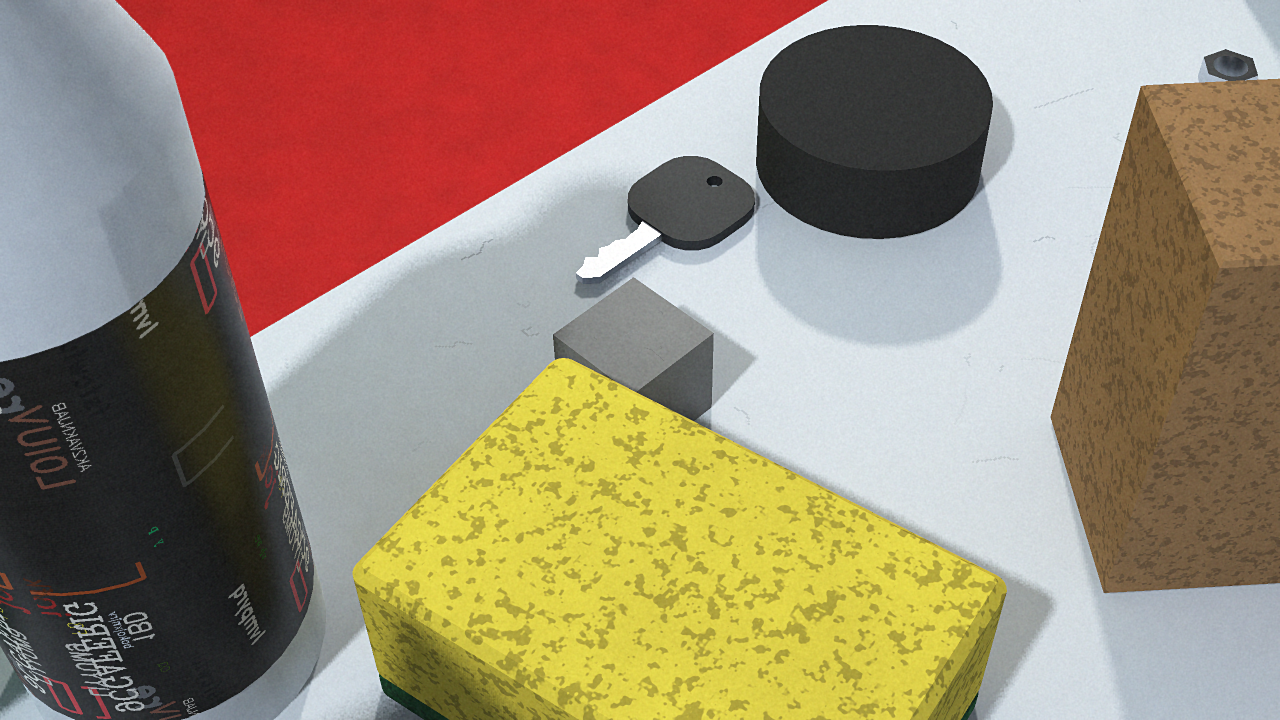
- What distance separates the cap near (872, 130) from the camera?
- 37.9 cm
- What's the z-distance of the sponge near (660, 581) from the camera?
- 27.1 cm
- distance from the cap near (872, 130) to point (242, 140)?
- 123.9 cm
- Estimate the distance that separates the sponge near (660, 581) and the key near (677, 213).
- 13.9 cm
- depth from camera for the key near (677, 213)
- 38.8 cm
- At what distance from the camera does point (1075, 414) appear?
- 32.7 cm
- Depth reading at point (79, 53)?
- 20.2 cm
